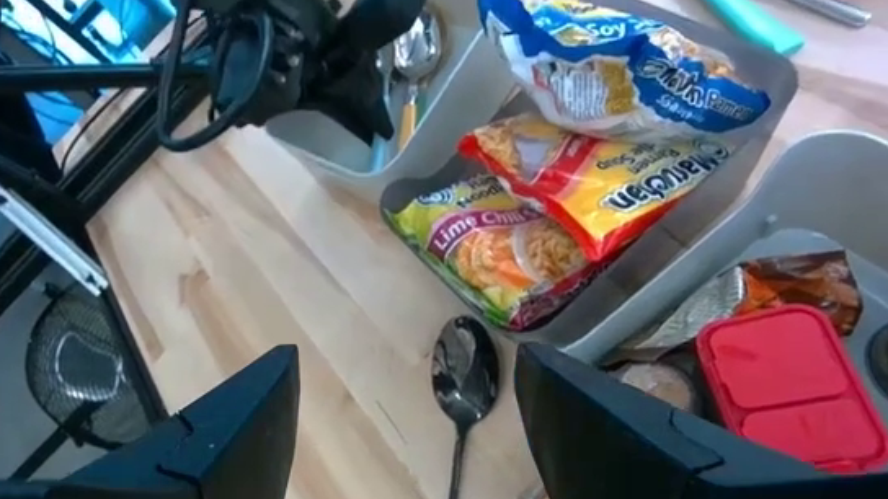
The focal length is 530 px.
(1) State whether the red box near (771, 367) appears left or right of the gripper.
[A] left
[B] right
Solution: [B]
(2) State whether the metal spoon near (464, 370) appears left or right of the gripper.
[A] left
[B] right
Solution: [B]
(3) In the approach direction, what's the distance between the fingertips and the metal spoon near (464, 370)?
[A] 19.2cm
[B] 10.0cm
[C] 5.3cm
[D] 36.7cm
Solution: [A]
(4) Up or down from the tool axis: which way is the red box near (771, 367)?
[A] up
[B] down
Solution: [B]
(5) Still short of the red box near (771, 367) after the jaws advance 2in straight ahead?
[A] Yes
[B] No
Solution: [A]
